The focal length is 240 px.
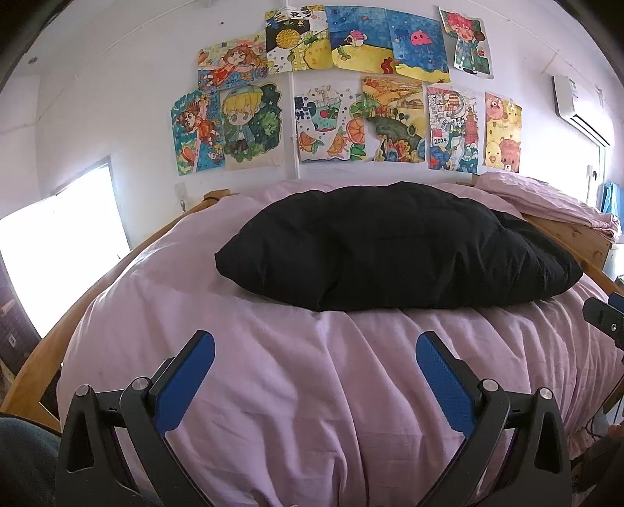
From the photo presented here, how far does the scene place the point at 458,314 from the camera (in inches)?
6.69

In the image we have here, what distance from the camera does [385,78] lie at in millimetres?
584

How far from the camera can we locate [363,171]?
81.4 centimetres

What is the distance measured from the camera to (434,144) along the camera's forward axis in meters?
0.662

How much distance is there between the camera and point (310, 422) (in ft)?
0.340

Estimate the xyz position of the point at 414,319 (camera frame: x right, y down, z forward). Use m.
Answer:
(0.076, 0.044, 0.166)

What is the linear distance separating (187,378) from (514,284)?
248 mm

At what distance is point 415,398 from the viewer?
0.112 metres

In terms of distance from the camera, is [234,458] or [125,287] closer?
[234,458]

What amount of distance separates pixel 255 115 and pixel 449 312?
0.851 meters

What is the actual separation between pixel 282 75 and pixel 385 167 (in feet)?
1.642

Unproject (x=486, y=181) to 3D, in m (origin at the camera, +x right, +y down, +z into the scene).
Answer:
(0.606, -0.282, 0.643)

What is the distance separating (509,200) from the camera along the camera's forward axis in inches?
21.03

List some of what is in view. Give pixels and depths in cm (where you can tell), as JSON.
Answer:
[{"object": "pink quilt", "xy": [273, 390], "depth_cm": 11.9}, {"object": "bulky black padded garment", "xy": [390, 250]}]

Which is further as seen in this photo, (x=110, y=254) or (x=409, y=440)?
(x=110, y=254)

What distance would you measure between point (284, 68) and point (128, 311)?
0.865 meters

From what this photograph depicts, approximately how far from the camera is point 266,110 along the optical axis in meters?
0.720

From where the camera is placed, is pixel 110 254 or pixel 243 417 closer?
pixel 243 417
